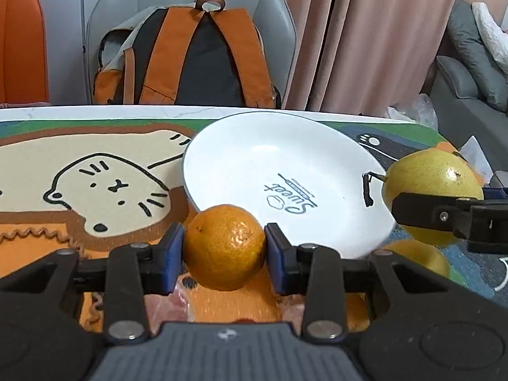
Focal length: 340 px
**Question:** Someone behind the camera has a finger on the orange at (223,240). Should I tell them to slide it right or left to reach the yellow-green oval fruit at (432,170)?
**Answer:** right

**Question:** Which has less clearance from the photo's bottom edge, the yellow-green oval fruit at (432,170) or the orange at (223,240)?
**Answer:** the orange

